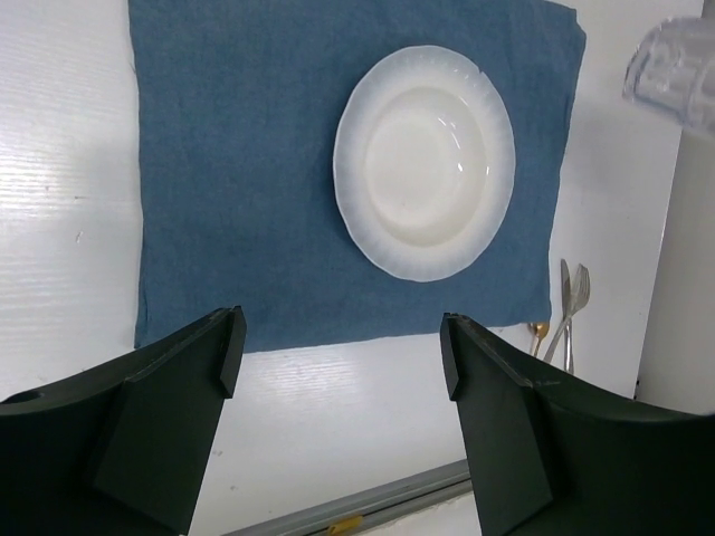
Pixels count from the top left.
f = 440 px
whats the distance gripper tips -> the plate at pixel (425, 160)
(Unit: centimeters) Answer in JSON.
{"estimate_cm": 31.4}
